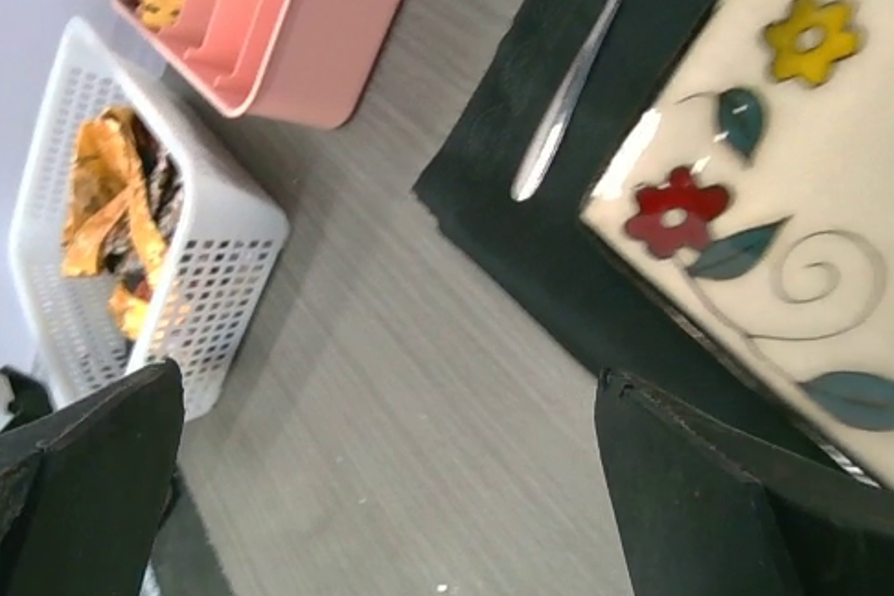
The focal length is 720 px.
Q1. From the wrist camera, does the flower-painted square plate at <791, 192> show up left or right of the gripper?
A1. Right, that's it.

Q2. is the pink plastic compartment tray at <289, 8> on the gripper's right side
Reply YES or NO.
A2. NO.

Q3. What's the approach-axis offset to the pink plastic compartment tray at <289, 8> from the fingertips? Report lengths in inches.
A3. The pink plastic compartment tray at <289, 8>: 12.1in.

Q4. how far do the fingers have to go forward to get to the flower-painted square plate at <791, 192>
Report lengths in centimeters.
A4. About 12.2cm.

